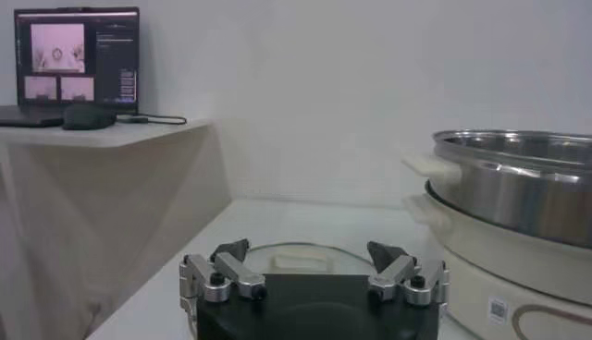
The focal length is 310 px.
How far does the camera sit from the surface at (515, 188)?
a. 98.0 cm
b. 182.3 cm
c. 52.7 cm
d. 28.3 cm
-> d.
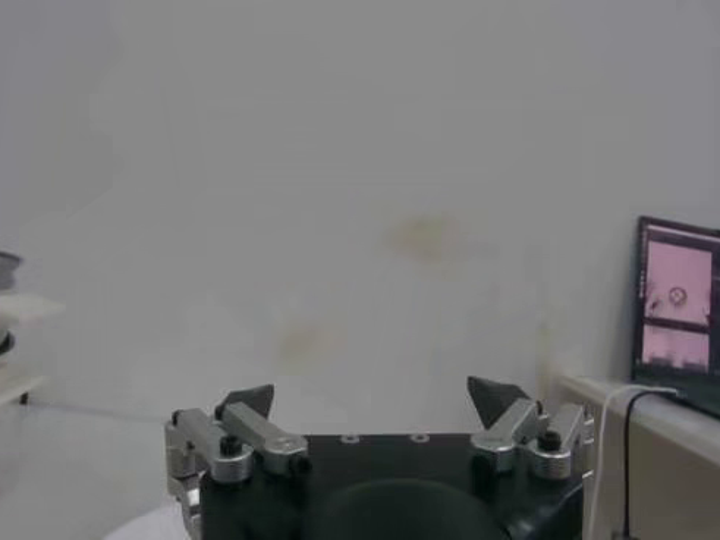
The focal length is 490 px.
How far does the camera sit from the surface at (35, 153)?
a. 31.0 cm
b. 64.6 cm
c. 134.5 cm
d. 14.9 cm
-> b.
